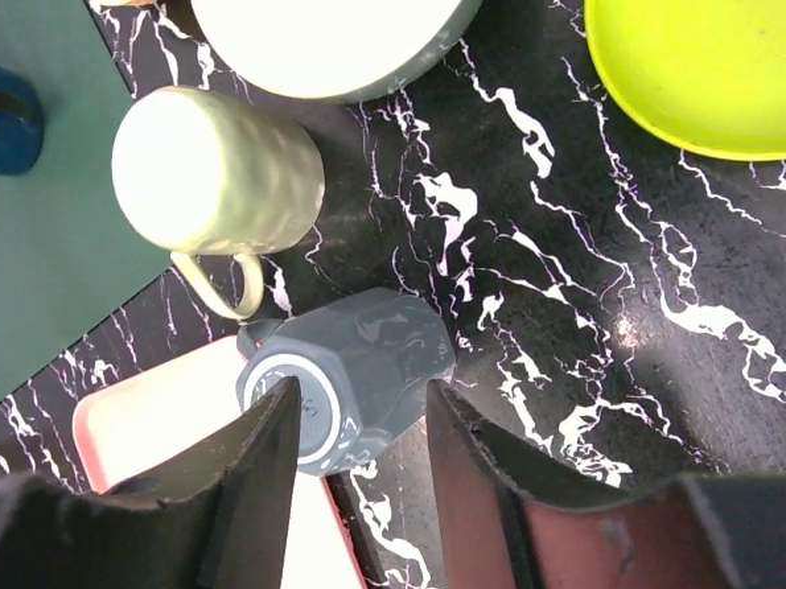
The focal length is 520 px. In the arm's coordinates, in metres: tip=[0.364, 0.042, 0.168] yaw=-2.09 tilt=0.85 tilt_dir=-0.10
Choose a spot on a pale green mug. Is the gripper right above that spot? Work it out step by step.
Pale green mug: pixel (218, 177)
Where the gripper would land: (482, 327)
Gap right in the picture ≈ -0.105 m
Gap up in the picture ≈ 0.076 m
Picture right, in the arm's axes = (cos(yaw), sin(yaw)) = (cos(-2.09), sin(-2.09)) = (-0.496, -0.868)
Picture up, in the arm's axes = (-sin(yaw), cos(yaw)) = (0.868, -0.496)
Move = gap right × picture right + gap up × picture up = -0.105 × (-0.496, -0.868) + 0.076 × (0.868, -0.496) = (0.118, 0.053) m
New position = tip + move = (0.364, 0.042) + (0.118, 0.053) = (0.482, 0.095) m
Distance to move = √(0.118² + 0.053²) = 0.129 m
Lined up (within 0.02 m)? 0.129 ≥ 0.02, so no
